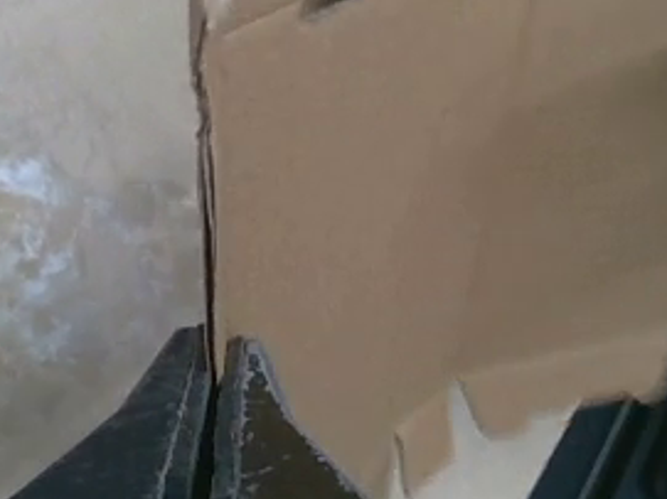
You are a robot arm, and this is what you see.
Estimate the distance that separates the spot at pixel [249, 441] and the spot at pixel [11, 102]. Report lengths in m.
0.257
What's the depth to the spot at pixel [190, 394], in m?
0.113
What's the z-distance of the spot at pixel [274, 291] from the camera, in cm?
16.4
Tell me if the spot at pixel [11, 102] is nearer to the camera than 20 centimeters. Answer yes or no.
No
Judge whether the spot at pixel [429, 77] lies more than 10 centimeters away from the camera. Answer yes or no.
Yes
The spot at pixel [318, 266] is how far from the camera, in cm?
17.7
